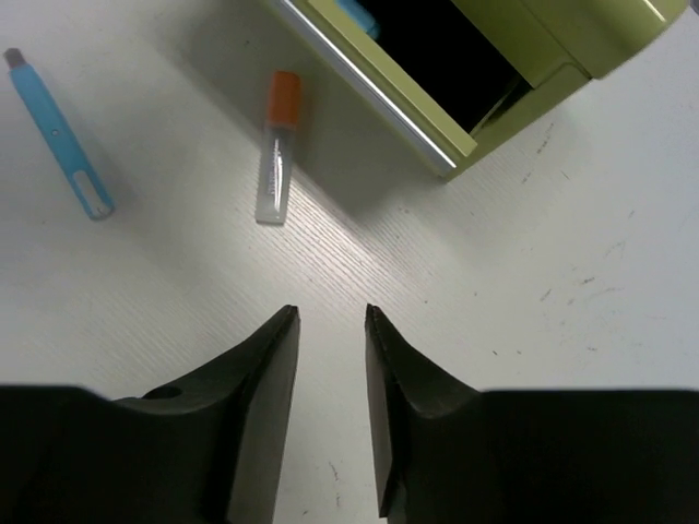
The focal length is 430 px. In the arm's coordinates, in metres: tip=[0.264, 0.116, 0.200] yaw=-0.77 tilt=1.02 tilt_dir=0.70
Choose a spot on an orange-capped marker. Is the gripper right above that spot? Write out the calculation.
Orange-capped marker: at (285, 93)
Where the gripper would land: (301, 318)
Error right in the picture ≈ -0.017 m
Error up in the picture ≈ 0.173 m
Picture right, in the arm's axes = (cos(yaw), sin(yaw)) = (cos(-0.77), sin(-0.77)) = (0.718, -0.696)
Picture up, in the arm's axes = (-sin(yaw), cos(yaw)) = (0.696, 0.718)
Move = error right × picture right + error up × picture up = -0.017 × (0.718, -0.696) + 0.173 × (0.696, 0.718) = (0.108, 0.136) m
Target = tip + move = (0.264, 0.116) + (0.108, 0.136) = (0.372, 0.252) m
Distance to move = √(0.108² + 0.136²) = 0.174 m
Lined up (within 0.02 m)? 0.174 ≥ 0.02, so no
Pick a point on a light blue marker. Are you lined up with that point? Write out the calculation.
Light blue marker: at (89, 188)
Where the gripper would land: (301, 318)
Error right in the picture ≈ -0.155 m
Error up in the picture ≈ 0.091 m
Picture right, in the arm's axes = (cos(yaw), sin(yaw)) = (cos(-0.77), sin(-0.77)) = (0.718, -0.696)
Picture up, in the arm's axes = (-sin(yaw), cos(yaw)) = (0.696, 0.718)
Move = error right × picture right + error up × picture up = -0.155 × (0.718, -0.696) + 0.091 × (0.696, 0.718) = (-0.048, 0.173) m
Target = tip + move = (0.264, 0.116) + (-0.048, 0.173) = (0.216, 0.289) m
Distance to move = √((-0.048)² + 0.173²) = 0.180 m
Lined up (within 0.02 m)? 0.180 ≥ 0.02, so no
